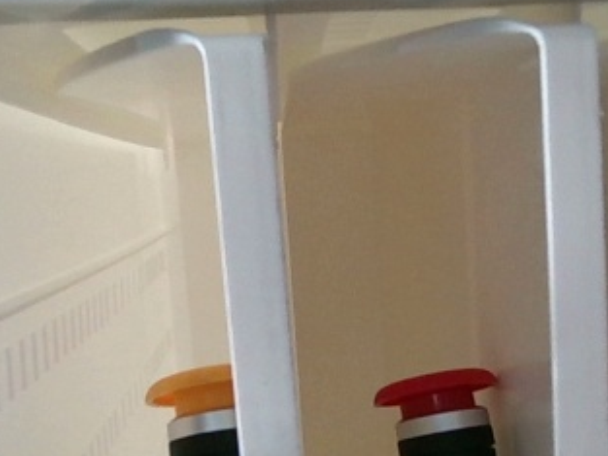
Does the red button near x=436, y=396 fall at a range of less than 330 mm from the camera?
Options: No | Yes
Yes
Does pixel x=568, y=346 fall at a range of less than 250 mm from the camera?
Options: Yes | No
Yes
Does pixel x=504, y=198 fall at a range of less than 500 mm from the camera?
Options: Yes | No
Yes
Does pixel x=410, y=257 fall at a range of less than 120 mm from the camera?
Options: No | Yes
No
Does pixel x=22, y=189 fall at a range of less than 100 mm from the camera?
Options: No | Yes
No
Does pixel x=2, y=144 fall at a range of less than 500 mm from the camera?
Options: Yes | No
Yes
